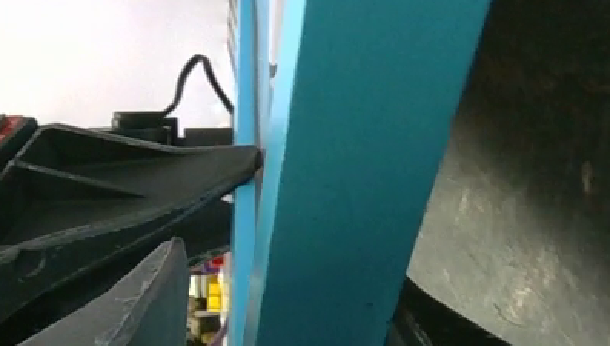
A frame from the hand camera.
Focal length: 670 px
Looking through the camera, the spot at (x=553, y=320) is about 0.149 metres away.
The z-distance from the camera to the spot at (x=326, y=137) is 0.081 metres.
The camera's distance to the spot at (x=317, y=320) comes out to 0.097 metres.
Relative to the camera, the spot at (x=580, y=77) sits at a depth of 0.138 metres.
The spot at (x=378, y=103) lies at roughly 0.079 metres from the camera.
